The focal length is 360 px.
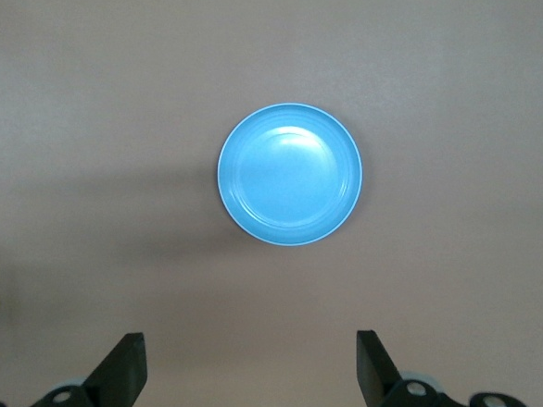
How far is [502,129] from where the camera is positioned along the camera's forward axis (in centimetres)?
48.8

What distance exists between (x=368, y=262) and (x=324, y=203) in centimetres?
11.4

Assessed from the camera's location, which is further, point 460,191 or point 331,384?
point 331,384

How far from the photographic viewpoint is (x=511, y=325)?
1.795 feet

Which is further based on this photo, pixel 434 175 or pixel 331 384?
pixel 331 384

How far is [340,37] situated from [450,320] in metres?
0.451

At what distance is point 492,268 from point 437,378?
0.202 meters

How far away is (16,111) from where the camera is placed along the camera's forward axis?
0.514 meters

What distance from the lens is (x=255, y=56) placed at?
0.484m

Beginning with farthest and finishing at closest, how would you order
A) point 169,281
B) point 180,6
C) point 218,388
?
point 218,388
point 169,281
point 180,6

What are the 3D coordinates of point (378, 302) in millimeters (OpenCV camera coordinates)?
(165, 152, 548)

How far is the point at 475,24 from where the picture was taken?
46.2cm

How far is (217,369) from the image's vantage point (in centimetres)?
58.7

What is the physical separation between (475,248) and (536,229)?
0.090 metres

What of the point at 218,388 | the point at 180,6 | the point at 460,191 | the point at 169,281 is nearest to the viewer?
the point at 180,6

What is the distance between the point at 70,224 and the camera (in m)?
0.545

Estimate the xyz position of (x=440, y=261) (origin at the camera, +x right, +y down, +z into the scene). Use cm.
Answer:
(25.3, 8.7, 53.1)

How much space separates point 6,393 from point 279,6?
767 millimetres

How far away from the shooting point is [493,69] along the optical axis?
0.472 metres

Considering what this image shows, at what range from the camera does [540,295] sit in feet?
1.755

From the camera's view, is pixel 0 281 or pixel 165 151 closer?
pixel 165 151

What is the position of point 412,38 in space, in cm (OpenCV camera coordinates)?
(18.7, -21.9, 47.0)

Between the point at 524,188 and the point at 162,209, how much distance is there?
524 millimetres
